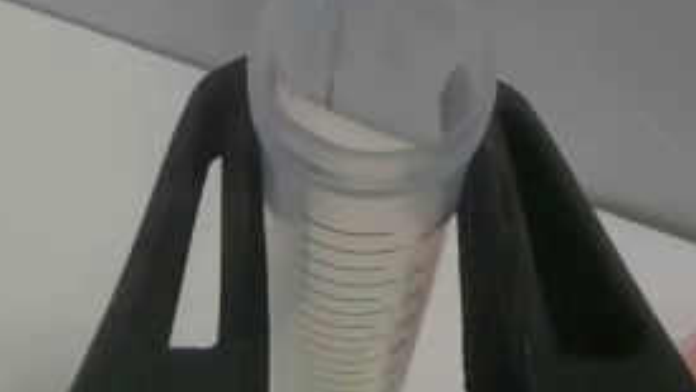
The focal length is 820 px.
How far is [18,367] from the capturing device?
333 mm

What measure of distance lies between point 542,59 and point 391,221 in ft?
0.84

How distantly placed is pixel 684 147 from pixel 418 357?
0.479 ft

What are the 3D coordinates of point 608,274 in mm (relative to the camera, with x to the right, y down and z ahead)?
(27, 8, 90)

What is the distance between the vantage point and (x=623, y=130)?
1.207 feet

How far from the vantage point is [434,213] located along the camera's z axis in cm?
11.4

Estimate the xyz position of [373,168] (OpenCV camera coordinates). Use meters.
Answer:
(0.003, -0.004, 0.104)

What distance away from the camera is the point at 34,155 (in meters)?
0.39

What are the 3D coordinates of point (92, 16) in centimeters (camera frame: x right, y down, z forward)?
(-13.7, -9.6, 42.6)

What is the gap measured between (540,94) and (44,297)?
9.19 inches

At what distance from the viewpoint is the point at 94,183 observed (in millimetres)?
384

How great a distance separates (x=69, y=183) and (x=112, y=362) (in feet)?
1.06

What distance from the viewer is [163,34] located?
0.42 metres

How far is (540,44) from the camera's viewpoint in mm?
343

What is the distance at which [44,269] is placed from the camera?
357mm

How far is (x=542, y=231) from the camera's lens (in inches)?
3.79

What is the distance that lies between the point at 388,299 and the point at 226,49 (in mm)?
305

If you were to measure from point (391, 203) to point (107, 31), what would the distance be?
36.2 cm
